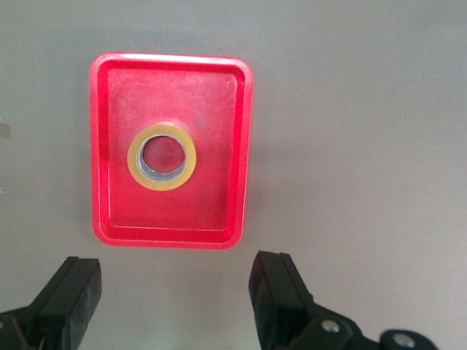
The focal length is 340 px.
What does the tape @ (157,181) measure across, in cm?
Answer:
~11.3 cm
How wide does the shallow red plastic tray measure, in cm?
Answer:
~26.5 cm
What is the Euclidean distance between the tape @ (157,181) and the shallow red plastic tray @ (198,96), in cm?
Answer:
~16.0 cm
